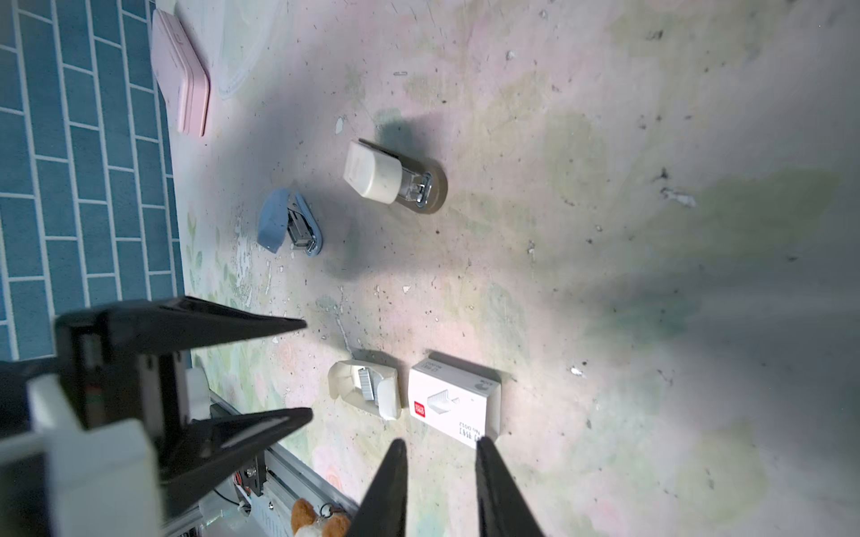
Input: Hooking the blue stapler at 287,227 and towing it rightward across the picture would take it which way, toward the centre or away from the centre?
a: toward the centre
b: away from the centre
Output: a
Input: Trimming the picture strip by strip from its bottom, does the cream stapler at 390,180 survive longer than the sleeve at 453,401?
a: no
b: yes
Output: b
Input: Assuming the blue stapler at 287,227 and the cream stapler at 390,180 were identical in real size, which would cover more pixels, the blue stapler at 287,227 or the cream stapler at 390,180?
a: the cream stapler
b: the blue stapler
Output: a
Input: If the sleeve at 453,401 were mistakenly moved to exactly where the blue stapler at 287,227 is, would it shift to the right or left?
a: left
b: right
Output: a
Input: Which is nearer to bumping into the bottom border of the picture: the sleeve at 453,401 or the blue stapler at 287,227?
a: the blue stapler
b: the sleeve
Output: b
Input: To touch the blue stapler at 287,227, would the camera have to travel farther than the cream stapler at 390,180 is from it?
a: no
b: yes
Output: b
